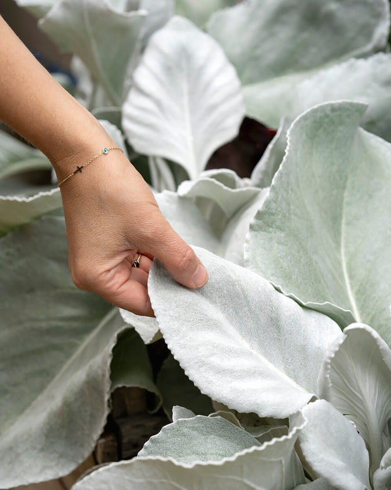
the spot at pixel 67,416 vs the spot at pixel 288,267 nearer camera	The spot at pixel 288,267
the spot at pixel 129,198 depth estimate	57.3 cm
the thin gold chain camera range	58.6 cm
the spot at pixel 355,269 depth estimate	65.5 cm
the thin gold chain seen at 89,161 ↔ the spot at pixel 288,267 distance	18.4 cm
